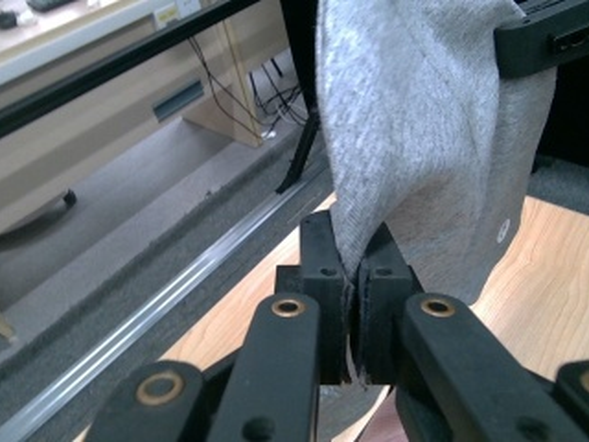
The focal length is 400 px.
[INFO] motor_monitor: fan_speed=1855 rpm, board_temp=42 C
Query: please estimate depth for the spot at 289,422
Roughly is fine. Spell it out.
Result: five centimetres
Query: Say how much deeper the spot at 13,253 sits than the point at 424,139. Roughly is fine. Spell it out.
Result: one hundred forty-six centimetres
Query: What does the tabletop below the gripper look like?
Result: It is a light surface with a wood-grain pattern.
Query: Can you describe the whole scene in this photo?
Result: A black gripper pinches a piece of grey fabric and holds it above a light wood-grain table. Another black gripper-like part touches the fabric at the upper right. In the background there is a grey carpeted floor with a metal strip, some desks and loose cables.
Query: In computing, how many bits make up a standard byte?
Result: Eight bits
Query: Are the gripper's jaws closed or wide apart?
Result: Closed
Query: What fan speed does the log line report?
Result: 1855 rpm
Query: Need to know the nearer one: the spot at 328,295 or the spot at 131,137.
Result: the spot at 328,295
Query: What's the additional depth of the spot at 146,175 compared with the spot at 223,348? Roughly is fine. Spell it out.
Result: one hundred twenty-nine centimetres
